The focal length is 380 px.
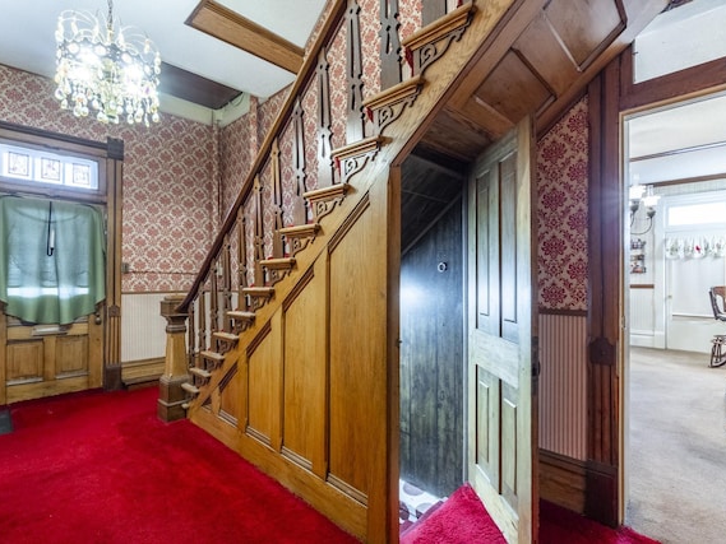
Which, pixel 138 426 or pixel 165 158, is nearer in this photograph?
pixel 138 426

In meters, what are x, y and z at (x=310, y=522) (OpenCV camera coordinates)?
(-0.23, 1.13, 1.71)

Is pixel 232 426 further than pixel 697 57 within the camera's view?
Yes

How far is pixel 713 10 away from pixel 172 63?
4123 millimetres

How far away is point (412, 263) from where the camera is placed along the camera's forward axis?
10.3 feet

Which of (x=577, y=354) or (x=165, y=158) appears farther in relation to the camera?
(x=165, y=158)

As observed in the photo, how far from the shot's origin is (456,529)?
190cm

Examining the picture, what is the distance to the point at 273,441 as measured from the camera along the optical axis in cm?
209

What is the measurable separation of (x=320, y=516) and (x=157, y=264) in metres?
3.76

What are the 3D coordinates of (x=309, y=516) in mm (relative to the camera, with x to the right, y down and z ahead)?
(-246, 1135, 1758)

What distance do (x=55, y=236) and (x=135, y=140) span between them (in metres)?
1.34

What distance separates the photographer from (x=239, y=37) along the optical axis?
338 centimetres

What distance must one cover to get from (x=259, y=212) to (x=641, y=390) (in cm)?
471

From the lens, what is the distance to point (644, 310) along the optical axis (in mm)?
7014

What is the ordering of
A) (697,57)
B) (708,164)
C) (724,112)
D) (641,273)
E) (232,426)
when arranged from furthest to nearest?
(641,273)
(708,164)
(724,112)
(232,426)
(697,57)

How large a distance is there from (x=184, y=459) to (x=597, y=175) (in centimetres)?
286

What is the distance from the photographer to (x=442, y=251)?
2868 millimetres

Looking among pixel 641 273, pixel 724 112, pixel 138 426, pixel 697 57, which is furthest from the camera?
pixel 641 273

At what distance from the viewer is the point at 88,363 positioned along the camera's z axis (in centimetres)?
406

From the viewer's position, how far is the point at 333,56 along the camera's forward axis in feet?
11.0

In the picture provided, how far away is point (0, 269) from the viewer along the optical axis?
358 cm

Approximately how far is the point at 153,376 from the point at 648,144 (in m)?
6.78

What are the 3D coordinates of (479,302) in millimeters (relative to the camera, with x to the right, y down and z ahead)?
(676, 177, 2166)
